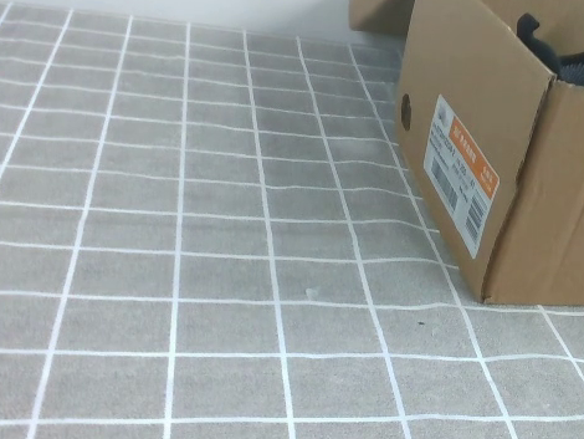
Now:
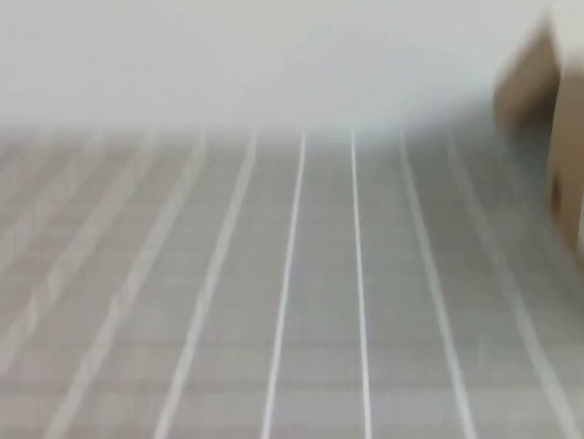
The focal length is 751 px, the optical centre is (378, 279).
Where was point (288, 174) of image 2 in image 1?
[106, 71]
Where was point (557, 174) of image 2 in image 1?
[406, 97]
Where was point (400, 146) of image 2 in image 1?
[242, 47]
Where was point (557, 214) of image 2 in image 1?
[404, 141]
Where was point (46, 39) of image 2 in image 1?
out of view
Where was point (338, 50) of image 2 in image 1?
out of view
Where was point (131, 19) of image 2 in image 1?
out of view
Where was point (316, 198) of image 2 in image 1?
[136, 102]
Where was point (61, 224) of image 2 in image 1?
out of view
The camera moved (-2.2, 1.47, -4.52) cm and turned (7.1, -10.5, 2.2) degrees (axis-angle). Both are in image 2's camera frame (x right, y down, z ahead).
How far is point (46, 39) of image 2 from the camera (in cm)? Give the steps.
Match in image 1: out of view, so can't triangulate
Depth: about 68.3 cm
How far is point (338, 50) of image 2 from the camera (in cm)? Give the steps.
Match in image 1: out of view, so can't triangulate
Depth: about 70.5 cm
